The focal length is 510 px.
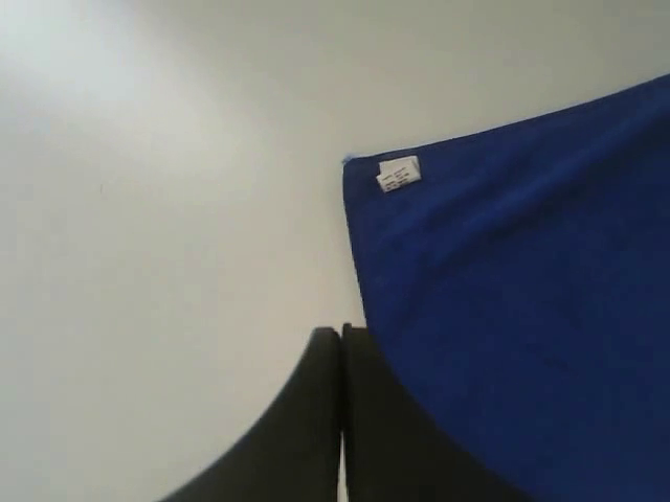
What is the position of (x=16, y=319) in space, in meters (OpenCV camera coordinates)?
(-0.232, 0.067, 0.381)

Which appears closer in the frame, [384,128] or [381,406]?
[381,406]

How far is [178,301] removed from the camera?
35.3 cm

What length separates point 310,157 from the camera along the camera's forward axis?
0.357 m

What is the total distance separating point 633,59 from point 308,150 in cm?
21.1

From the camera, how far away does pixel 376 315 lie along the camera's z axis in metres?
0.318

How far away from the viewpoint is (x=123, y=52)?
0.417 meters

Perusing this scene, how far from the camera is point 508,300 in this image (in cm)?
30.4

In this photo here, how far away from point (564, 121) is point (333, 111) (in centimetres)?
14.8

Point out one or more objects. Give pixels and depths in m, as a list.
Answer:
- label (398, 175): 0.335 m

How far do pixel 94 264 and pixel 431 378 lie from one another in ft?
0.818

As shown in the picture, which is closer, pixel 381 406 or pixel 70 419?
pixel 381 406

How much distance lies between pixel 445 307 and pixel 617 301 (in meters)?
0.094

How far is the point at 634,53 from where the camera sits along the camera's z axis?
32.0 centimetres

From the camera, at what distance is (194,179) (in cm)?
37.3

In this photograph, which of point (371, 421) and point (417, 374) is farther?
point (417, 374)

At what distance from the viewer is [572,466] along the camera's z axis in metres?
0.278

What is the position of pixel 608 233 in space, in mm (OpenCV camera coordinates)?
(159, 4, 301)
